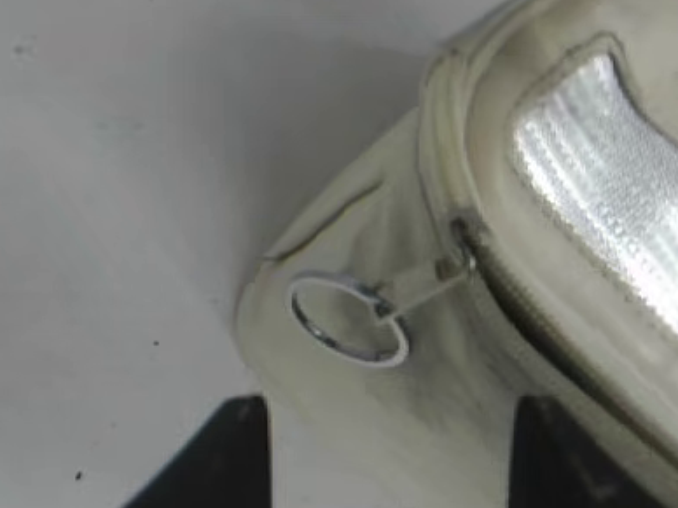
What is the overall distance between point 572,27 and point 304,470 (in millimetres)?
164

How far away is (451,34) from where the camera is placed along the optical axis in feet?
1.168

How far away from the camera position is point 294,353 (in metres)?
0.241

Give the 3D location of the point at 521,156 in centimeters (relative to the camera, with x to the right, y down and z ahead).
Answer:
(3.6, -1.9, 16.8)

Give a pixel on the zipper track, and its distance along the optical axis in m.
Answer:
[549,344], 0.158 m

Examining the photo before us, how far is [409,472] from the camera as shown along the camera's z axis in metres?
0.248

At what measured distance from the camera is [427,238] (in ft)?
0.529

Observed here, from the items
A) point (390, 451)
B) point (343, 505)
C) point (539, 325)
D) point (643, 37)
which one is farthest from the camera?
point (343, 505)

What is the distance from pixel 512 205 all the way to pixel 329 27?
193mm

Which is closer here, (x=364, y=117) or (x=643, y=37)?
(x=643, y=37)

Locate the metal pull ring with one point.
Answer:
(346, 323)

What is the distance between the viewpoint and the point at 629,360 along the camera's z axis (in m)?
0.164

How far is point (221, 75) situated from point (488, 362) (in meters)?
0.183

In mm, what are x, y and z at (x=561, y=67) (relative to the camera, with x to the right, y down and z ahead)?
(46, -39, 176)

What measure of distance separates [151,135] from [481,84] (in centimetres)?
15.6

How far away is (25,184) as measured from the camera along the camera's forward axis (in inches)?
10.74

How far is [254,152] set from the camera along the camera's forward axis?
1.002 feet

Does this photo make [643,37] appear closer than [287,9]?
Yes

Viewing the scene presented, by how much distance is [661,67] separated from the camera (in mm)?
190
